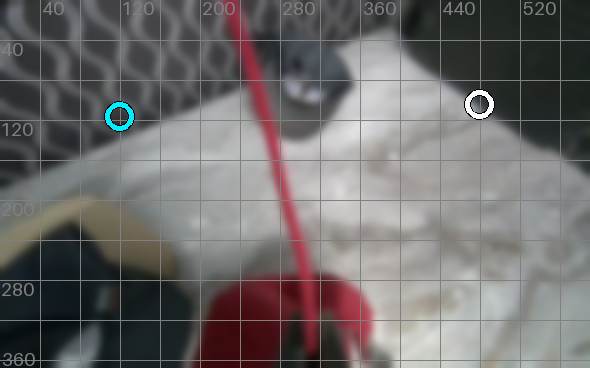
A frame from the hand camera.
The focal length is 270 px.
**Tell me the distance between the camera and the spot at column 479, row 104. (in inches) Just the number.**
21.9

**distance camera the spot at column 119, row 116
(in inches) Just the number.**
19.8

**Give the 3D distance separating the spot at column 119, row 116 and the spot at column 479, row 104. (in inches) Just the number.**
28.5

